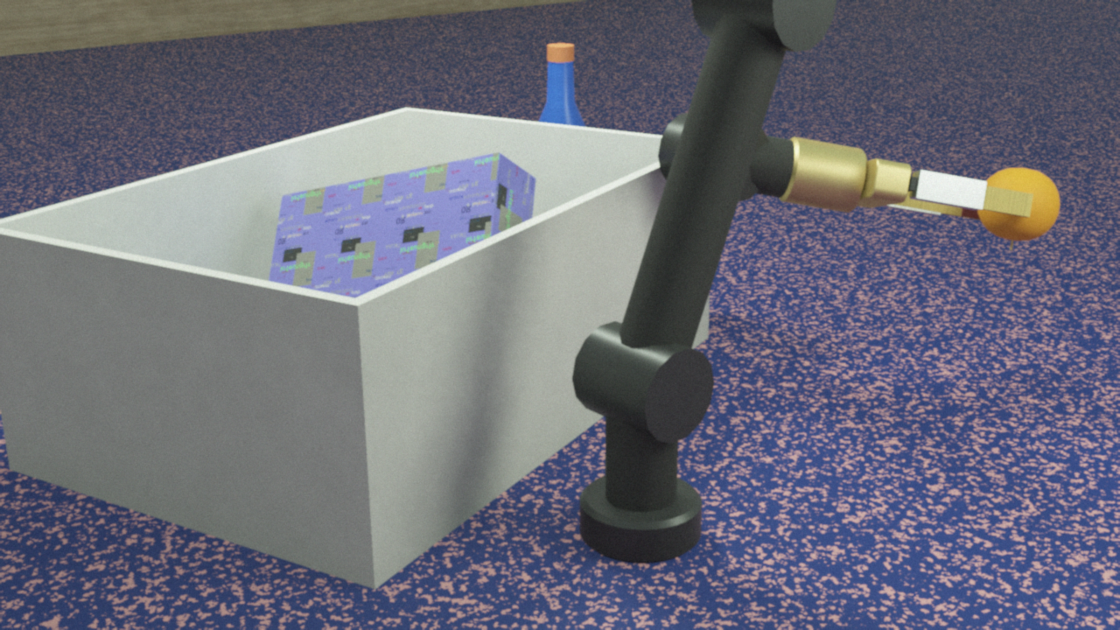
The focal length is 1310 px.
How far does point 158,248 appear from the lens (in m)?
1.242

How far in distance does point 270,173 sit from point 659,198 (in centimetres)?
40.7

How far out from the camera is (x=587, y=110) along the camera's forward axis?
2.707 meters

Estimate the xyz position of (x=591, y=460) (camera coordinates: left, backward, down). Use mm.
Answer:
(-27, -1159, 129)

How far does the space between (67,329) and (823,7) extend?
25.19 inches

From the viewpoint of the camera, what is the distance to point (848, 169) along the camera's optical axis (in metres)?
1.231

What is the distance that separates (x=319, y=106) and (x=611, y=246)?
1703mm

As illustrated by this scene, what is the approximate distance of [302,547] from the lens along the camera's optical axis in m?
0.986

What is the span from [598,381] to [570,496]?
0.525 ft

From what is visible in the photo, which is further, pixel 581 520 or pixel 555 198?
pixel 555 198

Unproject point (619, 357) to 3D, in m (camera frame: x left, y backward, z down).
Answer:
(-0.044, -0.965, 0.031)

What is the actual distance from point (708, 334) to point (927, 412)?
285mm

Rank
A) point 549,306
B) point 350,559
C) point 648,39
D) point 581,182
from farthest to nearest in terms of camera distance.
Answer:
point 648,39 > point 581,182 > point 549,306 > point 350,559

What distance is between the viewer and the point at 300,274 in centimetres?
128.1

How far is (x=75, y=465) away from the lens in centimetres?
109.8

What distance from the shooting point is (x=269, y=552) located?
100.7 cm

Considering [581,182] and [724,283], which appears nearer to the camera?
[581,182]

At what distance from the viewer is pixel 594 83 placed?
3019mm

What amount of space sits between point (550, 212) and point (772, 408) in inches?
12.49

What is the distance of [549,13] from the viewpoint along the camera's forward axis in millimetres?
4307

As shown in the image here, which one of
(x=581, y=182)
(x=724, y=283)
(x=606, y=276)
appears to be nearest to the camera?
(x=606, y=276)

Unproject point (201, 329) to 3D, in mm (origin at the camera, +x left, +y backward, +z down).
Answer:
(266, -970, 11)

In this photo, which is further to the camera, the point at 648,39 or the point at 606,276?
the point at 648,39
